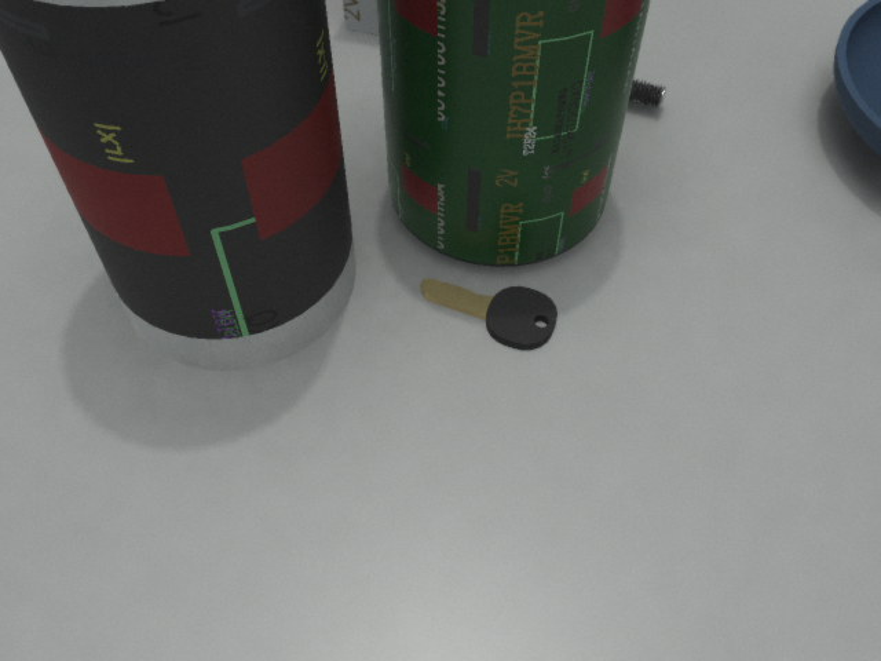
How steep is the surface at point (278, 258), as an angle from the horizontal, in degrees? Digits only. 90
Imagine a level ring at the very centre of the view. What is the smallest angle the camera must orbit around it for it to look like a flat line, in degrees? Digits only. 55
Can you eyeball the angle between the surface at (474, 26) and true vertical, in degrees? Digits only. 0
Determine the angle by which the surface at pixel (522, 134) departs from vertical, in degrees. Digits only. 0
